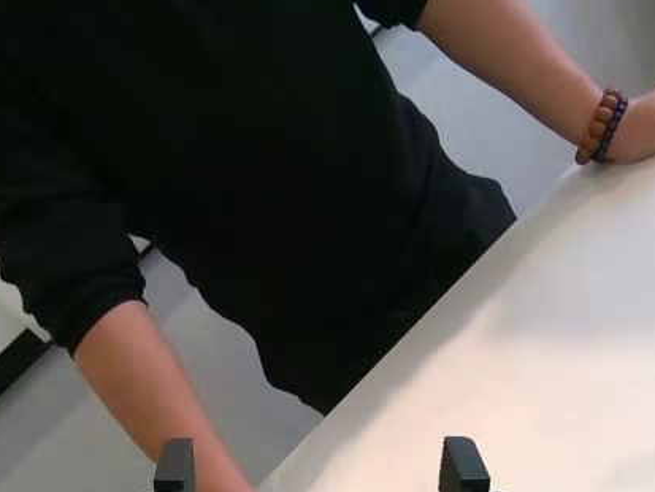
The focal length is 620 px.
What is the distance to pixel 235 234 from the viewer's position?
0.67 metres

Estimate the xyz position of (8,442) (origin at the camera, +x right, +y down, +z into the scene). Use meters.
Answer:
(-0.613, 0.376, 1.123)

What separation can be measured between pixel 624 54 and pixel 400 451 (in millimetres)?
1428

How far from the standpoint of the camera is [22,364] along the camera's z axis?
3.694 ft

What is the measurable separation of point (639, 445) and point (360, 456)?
240mm

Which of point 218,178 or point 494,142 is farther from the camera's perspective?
point 494,142

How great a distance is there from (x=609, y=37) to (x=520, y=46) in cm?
108.2

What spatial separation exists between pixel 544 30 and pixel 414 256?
0.908 feet

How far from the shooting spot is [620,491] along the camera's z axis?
0.34 metres

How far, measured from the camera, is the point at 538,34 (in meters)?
0.67

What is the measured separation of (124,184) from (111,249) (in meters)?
0.08

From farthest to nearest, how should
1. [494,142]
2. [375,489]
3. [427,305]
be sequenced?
[494,142] → [427,305] → [375,489]

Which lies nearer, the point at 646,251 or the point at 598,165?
the point at 646,251

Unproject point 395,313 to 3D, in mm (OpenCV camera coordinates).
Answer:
(85, 86, 789)

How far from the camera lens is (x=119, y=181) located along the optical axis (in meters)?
0.61

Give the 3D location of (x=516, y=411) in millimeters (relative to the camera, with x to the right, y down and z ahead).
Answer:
(135, 119, 449)

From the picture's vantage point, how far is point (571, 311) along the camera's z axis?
502 millimetres

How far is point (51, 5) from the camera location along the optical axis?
53.5cm

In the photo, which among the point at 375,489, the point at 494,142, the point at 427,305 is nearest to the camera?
the point at 375,489

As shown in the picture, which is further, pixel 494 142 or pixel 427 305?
pixel 494 142

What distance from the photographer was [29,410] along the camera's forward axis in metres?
1.14

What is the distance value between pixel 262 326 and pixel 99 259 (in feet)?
0.91

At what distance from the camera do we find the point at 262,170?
0.64 m
